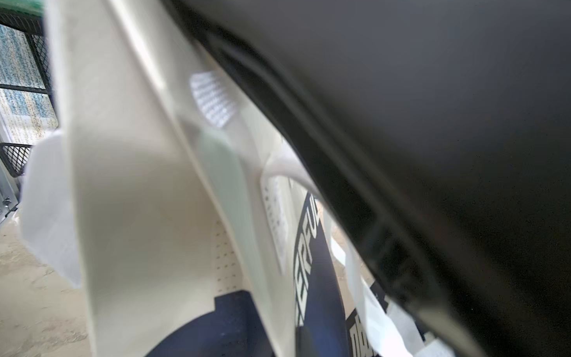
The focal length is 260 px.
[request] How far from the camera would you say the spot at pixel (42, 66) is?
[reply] Roughly 37.9 cm
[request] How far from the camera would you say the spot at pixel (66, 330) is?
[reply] Roughly 28.0 cm
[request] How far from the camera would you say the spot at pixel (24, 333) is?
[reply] Roughly 27.4 cm
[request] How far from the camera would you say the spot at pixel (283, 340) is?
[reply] Roughly 7.5 cm
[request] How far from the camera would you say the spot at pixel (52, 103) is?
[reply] Roughly 40.7 cm
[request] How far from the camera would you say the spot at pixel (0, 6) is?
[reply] Roughly 21.8 cm
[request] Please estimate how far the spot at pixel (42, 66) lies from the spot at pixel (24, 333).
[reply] Roughly 31.5 cm
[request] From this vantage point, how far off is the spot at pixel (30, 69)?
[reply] Roughly 37.9 cm
